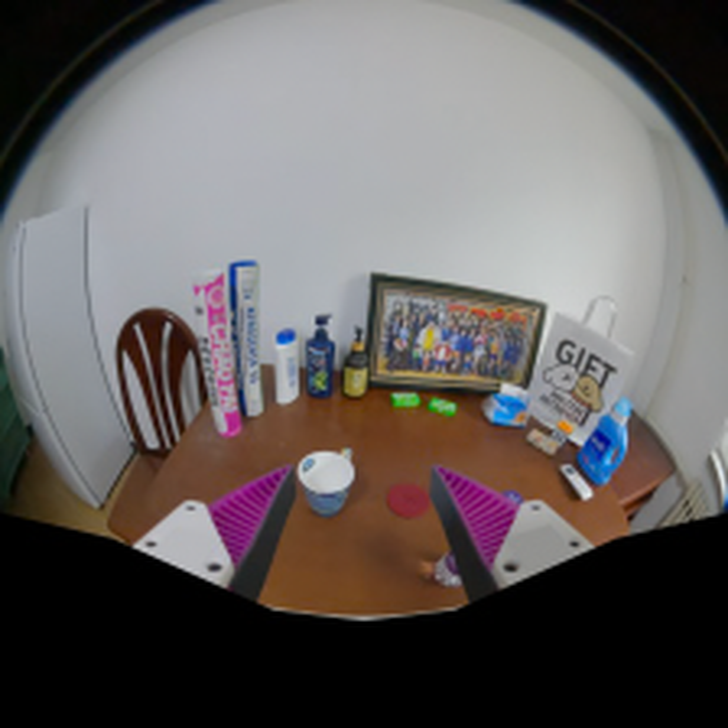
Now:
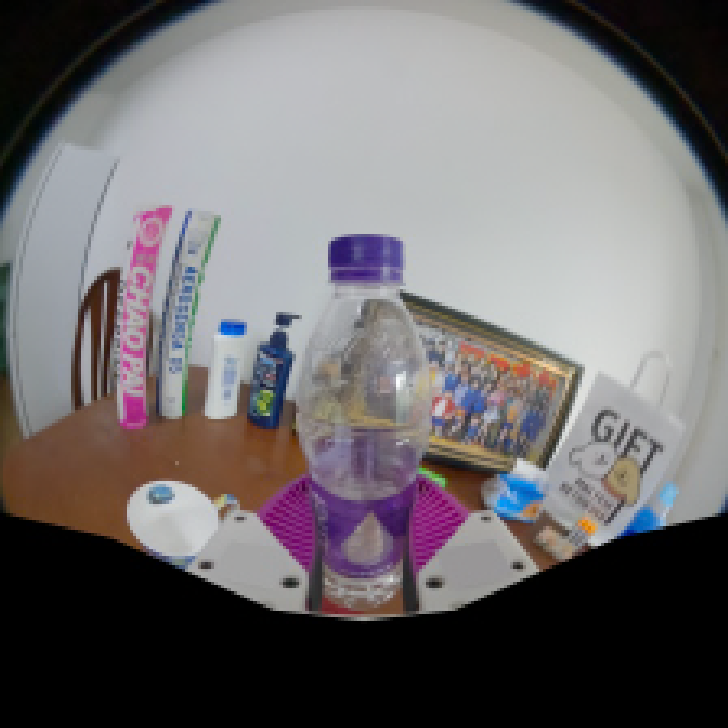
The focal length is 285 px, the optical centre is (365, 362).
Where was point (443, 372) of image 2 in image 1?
[438, 327]
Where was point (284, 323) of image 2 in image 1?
[322, 323]
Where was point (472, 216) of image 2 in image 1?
[442, 201]
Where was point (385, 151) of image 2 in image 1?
[359, 157]
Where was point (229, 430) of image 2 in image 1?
[296, 407]
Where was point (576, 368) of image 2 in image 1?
[541, 307]
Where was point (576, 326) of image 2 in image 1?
[538, 271]
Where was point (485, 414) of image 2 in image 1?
[475, 351]
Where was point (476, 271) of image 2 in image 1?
[450, 246]
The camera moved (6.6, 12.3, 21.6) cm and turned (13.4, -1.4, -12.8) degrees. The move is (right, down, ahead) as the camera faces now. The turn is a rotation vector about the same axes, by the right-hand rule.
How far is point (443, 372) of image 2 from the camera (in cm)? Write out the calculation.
Same point in image 1: (438, 327)
Lens distortion: small
Without the rotation = (438, 327) rotated by (-13.4, 1.4, 12.8) degrees = (444, 412)
Parallax in y = 412 - 372 = 40 px
Pixels from centre = 412 - 362 = 50 px
Depth = (focal length * move down - pixels from centre * move ahead) / parallax = (285 * 12.3 - 50 * 21.6) / 40 = (3505.5 - 1080) / 40 = 2425.5 / 40 = 60.6 cm
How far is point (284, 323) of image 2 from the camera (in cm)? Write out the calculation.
Same point in image 1: (322, 323)
Lens distortion: small
Without the rotation = (322, 323) rotated by (-13.4, 1.4, 12.8) degrees = (332, 382)
Parallax in y = 382 - 323 = 59 px
Pixels from centre = 382 - 362 = 20 px
Depth = (focal length * move down - pixels from centre * move ahead) / parallax = (285 * 12.3 - 20 * 21.6) / 59 = (3505.5 - 432) / 59 = 3073.5 / 59 = 52.1 cm
